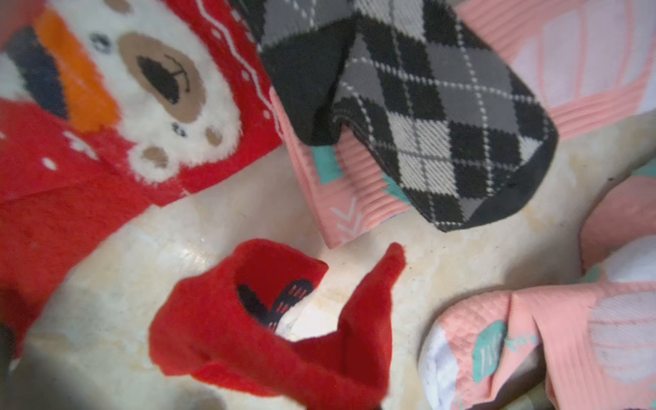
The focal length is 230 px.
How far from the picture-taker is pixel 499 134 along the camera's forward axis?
0.351 ft

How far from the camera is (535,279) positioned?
19.5 cm

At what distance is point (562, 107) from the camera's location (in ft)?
0.383

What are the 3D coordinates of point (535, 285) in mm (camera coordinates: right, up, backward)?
(171, -54, -197)

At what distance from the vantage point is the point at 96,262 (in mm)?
118

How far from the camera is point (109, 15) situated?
78 mm

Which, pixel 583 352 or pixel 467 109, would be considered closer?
pixel 467 109

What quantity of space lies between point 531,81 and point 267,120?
0.434 ft

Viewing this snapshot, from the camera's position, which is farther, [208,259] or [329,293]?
[329,293]

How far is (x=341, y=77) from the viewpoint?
0.094 meters

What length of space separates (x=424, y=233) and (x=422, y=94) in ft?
0.293

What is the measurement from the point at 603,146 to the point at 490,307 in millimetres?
151

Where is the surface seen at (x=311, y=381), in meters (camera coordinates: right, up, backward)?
(-0.007, -0.043, -0.064)

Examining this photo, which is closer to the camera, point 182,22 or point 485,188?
point 182,22

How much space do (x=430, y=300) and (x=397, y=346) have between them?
42 millimetres

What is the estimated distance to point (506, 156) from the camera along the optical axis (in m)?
0.110

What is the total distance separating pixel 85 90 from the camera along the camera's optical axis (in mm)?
78

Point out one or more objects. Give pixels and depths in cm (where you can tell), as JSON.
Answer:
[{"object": "argyle sock", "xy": [443, 124], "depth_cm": 10.6}, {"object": "fuzzy red sock", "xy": [248, 337]}]
